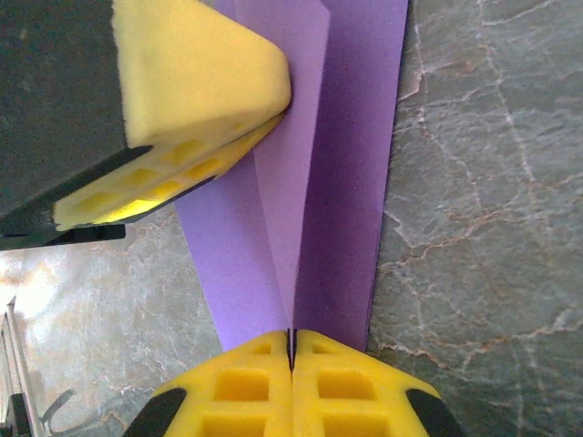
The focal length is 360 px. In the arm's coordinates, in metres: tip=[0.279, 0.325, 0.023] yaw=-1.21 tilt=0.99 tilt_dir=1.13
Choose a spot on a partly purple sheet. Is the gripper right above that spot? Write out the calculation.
Partly purple sheet: pixel (284, 254)
Where the gripper would land: (317, 345)
Offset right in the picture ≈ -0.004 m
Offset up in the picture ≈ 0.025 m
Picture right, in the arm's axes = (cos(yaw), sin(yaw)) = (cos(-1.21), sin(-1.21)) = (0.353, -0.936)
Picture up, in the arm's axes = (-sin(yaw), cos(yaw)) = (0.936, 0.353)
Move = offset right × picture right + offset up × picture up = -0.004 × (0.353, -0.936) + 0.025 × (0.936, 0.353) = (0.022, 0.013) m
Target = tip + move = (0.279, 0.325) + (0.022, 0.013) = (0.301, 0.338) m
Distance to move = √(0.022² + 0.013²) = 0.026 m
Lined up (within 0.02 m)? 0.026 ≥ 0.02, so no
